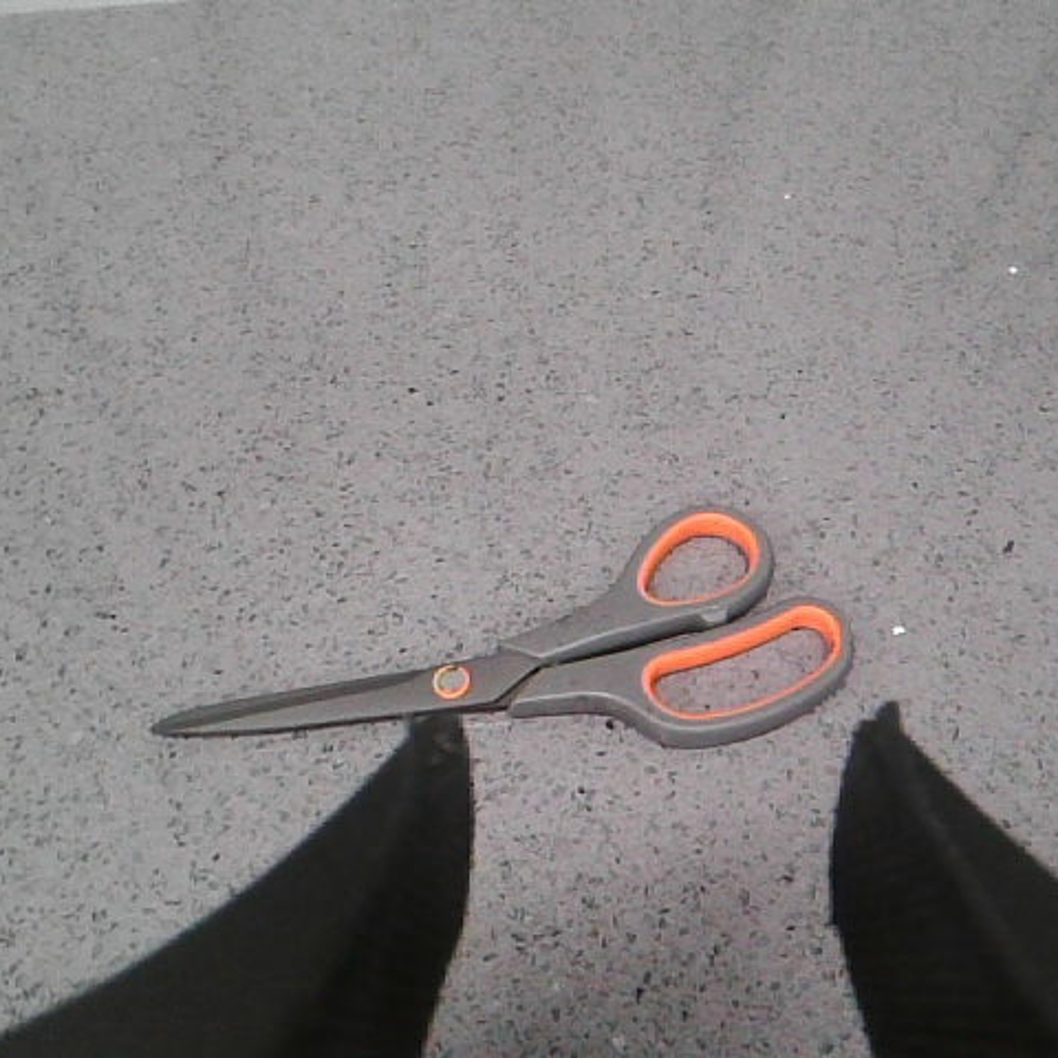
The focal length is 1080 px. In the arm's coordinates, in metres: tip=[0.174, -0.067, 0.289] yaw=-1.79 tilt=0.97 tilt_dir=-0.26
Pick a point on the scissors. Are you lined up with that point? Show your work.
Scissors: pixel (605, 660)
Spot straight below the gripper: (578, 1056)
Offset right in the image: about 0.001 m
Offset up in the image: about 0.102 m
Image right, in the arm's axes = (cos(yaw), sin(yaw)) = (cos(-1.79), sin(-1.79)) = (-0.217, -0.976)
Image up, in the arm's axes = (-sin(yaw), cos(yaw)) = (0.976, -0.217)
Move = offset right * image right + offset up * image up = 0.001 * (-0.217, -0.976) + 0.102 * (0.976, -0.217) = (0.099, -0.023) m
Target = tip + move = (0.174, -0.067) + (0.099, -0.023) = (0.273, -0.090) m
Distance to move = sqrt(0.099^2 + (-0.023)^2) = 0.102 m
Lined up (within 0.02 m)? 0.102 >= 0.02, so no
